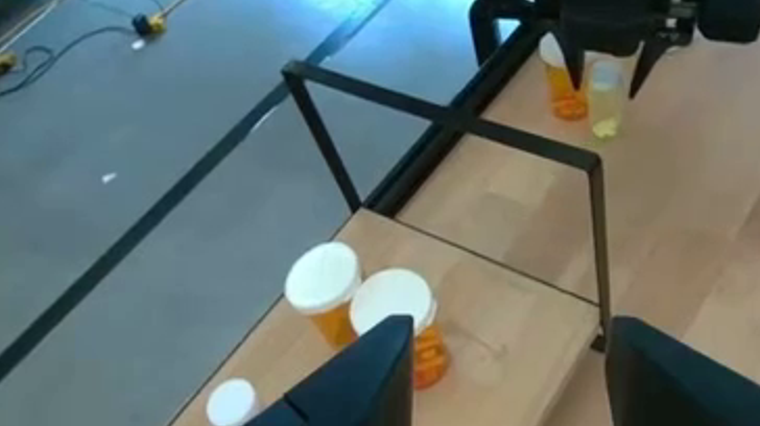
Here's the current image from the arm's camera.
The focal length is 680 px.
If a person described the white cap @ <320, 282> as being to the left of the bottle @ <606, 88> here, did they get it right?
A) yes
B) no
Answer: A
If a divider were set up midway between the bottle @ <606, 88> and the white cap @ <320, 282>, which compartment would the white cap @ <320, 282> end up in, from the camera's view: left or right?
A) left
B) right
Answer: A
